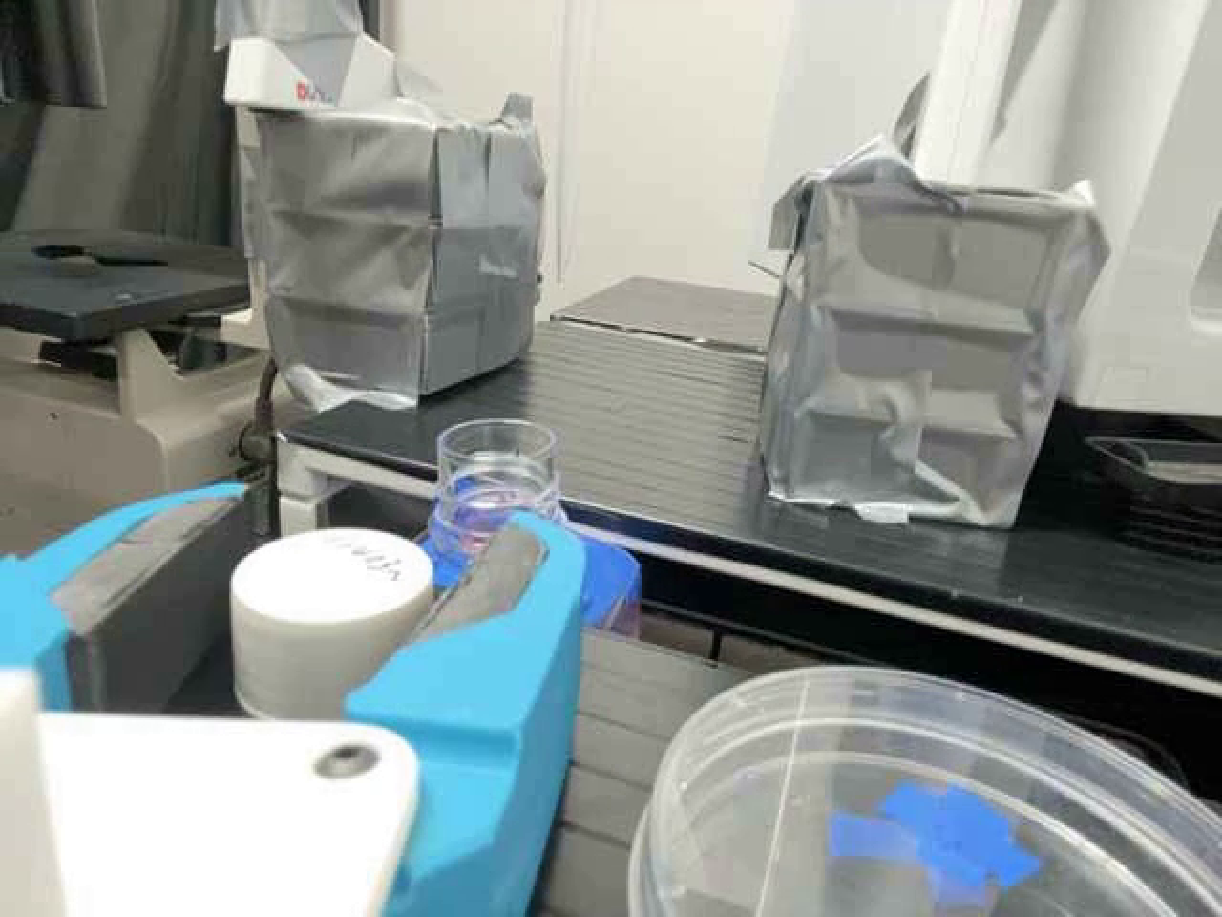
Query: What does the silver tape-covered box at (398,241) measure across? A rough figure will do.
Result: 129 millimetres
